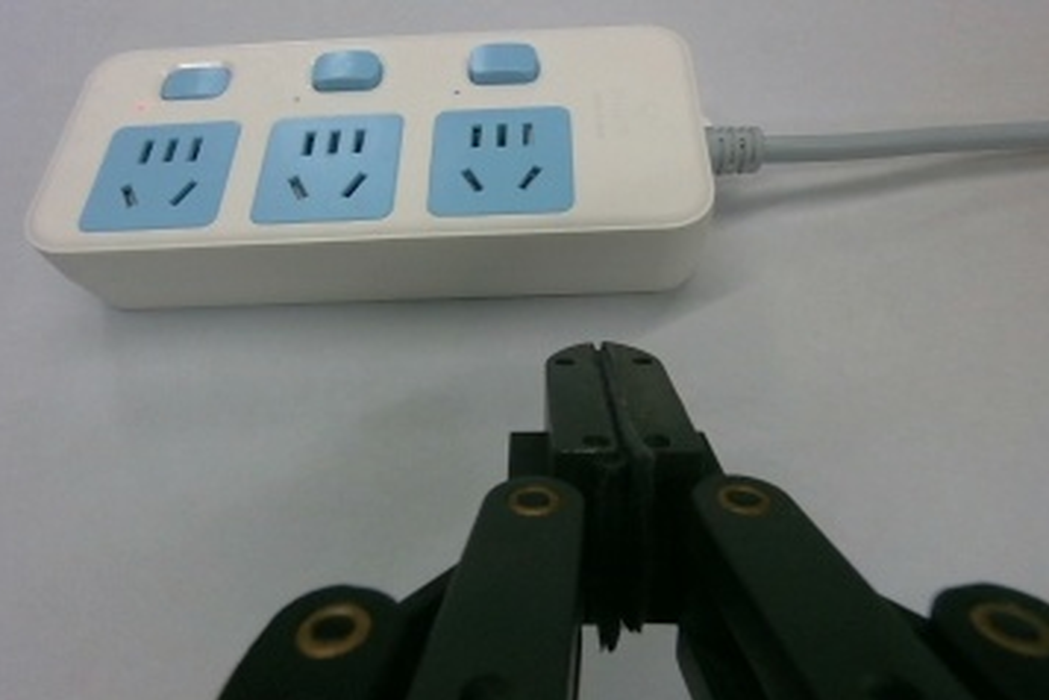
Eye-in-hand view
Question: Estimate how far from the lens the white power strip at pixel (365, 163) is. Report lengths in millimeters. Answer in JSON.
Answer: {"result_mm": 156}

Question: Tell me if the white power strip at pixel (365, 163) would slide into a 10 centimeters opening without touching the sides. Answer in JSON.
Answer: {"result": true}

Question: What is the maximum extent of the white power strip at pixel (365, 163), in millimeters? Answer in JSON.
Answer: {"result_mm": 164}

